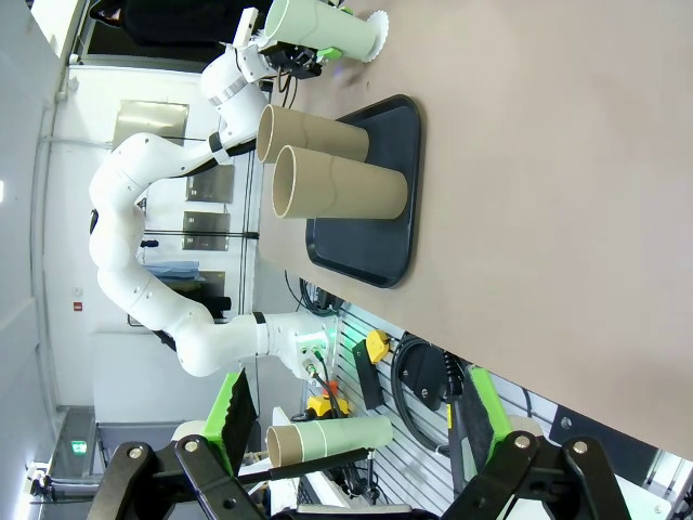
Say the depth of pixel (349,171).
1.5 feet

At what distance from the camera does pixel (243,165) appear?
13.5 feet

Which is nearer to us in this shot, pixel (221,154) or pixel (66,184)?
pixel (221,154)

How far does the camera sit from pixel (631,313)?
0.8 feet

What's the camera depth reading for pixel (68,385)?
11.7 feet

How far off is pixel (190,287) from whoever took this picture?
13.0 feet

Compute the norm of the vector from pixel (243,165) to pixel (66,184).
6.5 feet

